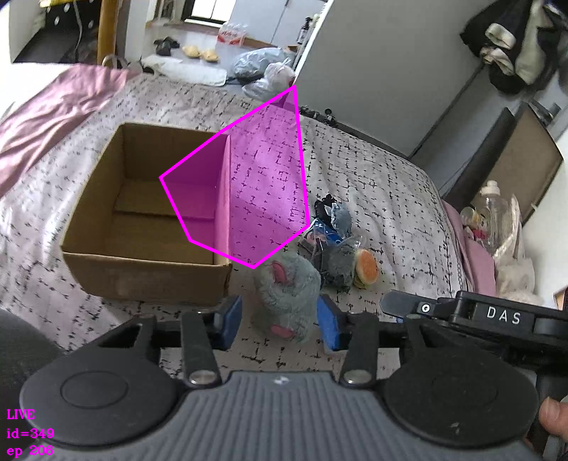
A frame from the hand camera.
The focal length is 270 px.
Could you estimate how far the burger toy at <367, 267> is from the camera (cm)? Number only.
36.6
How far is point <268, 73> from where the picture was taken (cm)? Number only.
135.8
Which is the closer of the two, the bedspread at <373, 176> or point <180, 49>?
bedspread at <373, 176>
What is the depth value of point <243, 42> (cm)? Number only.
203.0
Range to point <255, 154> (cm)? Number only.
47.6
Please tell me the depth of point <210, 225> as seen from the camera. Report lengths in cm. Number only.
33.9
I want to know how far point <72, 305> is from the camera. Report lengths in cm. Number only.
21.4
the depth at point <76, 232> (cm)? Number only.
19.0
